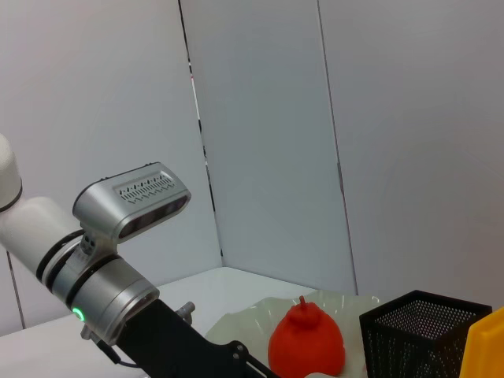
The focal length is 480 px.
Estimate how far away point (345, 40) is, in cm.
63.9
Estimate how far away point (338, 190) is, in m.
0.71
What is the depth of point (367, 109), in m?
0.63
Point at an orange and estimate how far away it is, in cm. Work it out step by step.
Position in the image: (307, 342)
Opposite edges: (271, 337), (342, 337)
Span in the image = 342 − 271 = 71 px
Actual span ≈ 7.9 cm
Depth = focal length × actual span / span in the image = 480 × 7.9 / 71 = 53.4 cm
